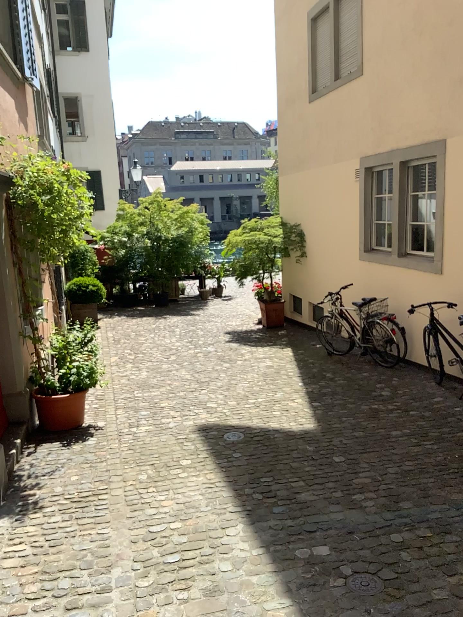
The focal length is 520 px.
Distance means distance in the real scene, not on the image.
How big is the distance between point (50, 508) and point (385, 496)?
2.26 metres

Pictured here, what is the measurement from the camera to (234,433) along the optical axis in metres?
4.62

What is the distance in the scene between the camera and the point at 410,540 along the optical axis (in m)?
2.96

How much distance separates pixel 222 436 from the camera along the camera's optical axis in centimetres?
457

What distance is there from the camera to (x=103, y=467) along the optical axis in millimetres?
4031

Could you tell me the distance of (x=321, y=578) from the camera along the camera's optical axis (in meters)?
2.67

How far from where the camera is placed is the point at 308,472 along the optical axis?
387 cm

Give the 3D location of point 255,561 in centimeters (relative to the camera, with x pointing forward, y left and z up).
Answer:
(283, -13, -140)

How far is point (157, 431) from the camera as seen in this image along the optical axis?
4.68 m

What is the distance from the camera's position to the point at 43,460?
4.21 m

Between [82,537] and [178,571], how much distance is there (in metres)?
0.72

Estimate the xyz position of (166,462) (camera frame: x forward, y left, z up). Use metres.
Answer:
(4.07, 0.52, -1.23)

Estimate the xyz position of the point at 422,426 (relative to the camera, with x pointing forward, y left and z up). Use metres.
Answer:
(4.64, -1.71, -1.08)

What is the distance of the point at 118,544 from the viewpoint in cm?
305
